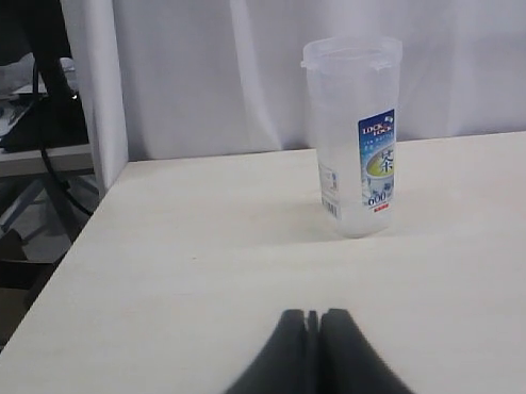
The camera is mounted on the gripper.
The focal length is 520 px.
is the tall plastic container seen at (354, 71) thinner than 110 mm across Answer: yes
